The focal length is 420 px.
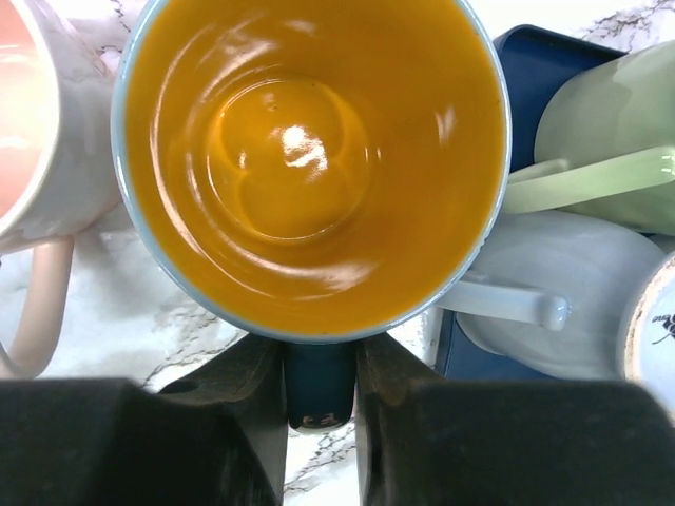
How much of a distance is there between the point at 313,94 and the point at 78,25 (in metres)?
0.131

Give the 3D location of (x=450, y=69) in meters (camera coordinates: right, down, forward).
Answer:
(0.026, -0.044, 0.097)

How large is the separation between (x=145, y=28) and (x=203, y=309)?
143 millimetres

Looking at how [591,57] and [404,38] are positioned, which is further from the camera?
[591,57]

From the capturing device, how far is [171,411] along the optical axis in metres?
0.042

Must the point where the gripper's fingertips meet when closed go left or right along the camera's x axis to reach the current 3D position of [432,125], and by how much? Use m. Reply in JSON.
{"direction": "right", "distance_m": 0.030}

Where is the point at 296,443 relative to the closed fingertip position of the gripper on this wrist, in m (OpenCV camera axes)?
(-0.017, 0.080, 0.070)

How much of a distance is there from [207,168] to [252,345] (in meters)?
0.045

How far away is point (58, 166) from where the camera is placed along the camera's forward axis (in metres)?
0.104

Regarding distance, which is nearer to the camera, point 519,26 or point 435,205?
point 435,205

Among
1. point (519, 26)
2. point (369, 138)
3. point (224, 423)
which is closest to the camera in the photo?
point (224, 423)

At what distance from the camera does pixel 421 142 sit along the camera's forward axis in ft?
0.360

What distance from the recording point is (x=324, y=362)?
0.358ft

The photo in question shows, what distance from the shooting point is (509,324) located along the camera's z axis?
0.598 feet

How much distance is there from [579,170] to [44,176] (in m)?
0.181

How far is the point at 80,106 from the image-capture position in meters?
0.106

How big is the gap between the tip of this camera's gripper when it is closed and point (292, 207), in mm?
50

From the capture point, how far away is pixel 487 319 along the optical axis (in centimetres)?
19.6

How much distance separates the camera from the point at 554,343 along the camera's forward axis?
6.45 inches

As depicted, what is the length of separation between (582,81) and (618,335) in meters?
0.136

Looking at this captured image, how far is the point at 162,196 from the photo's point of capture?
0.084m

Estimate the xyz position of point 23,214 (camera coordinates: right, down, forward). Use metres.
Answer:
(-0.080, -0.010, 0.104)

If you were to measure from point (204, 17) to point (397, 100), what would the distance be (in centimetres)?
5.1

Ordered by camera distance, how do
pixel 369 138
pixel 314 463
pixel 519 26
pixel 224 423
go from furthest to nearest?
pixel 314 463, pixel 519 26, pixel 369 138, pixel 224 423

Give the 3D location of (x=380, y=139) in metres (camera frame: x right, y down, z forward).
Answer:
(0.011, -0.033, 0.118)

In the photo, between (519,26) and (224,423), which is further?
(519,26)

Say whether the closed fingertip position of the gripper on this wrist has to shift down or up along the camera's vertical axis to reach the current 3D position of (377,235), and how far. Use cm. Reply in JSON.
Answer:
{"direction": "up", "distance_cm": 2.5}
